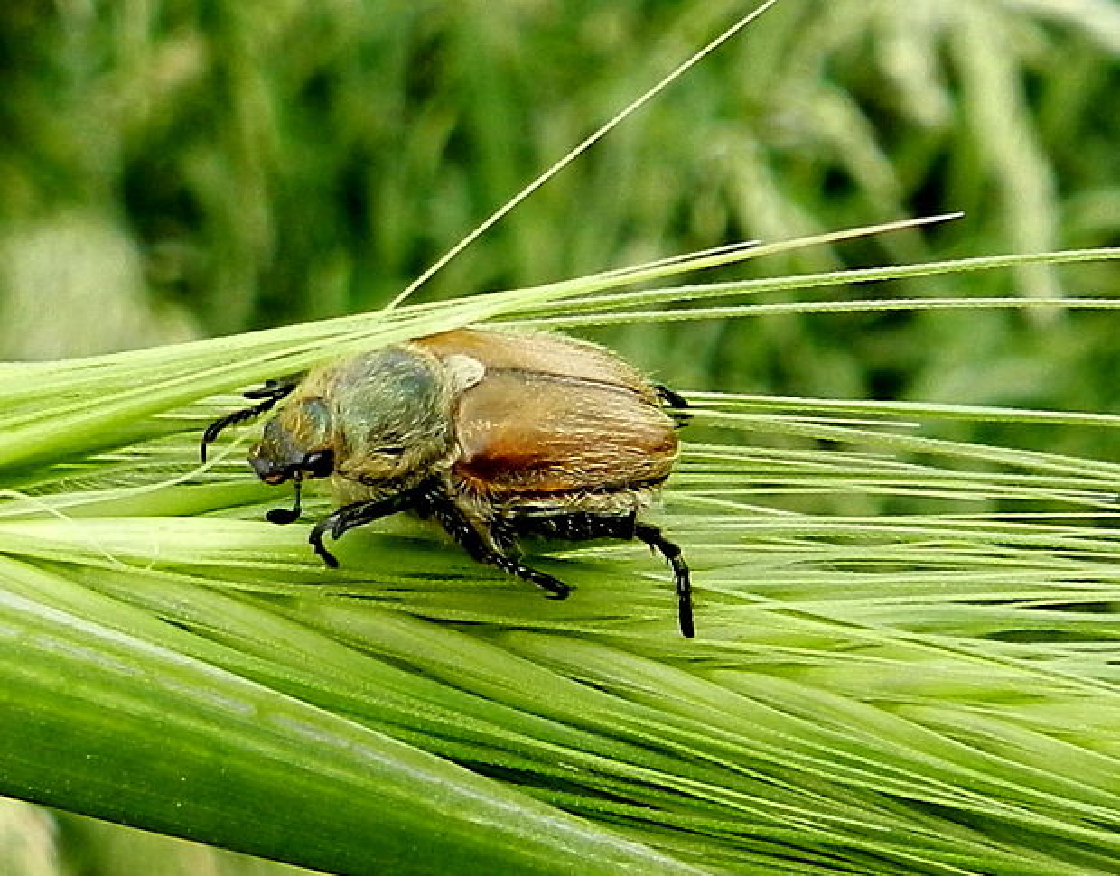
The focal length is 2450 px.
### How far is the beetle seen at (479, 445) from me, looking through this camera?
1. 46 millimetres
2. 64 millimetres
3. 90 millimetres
2

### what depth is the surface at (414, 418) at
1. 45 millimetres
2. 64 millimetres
2

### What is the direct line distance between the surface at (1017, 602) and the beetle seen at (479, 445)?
15 millimetres

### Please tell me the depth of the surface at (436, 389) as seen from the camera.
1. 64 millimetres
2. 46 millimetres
1

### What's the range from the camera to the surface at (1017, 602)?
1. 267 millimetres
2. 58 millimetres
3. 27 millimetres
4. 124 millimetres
2

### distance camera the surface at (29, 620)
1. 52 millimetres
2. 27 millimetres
1

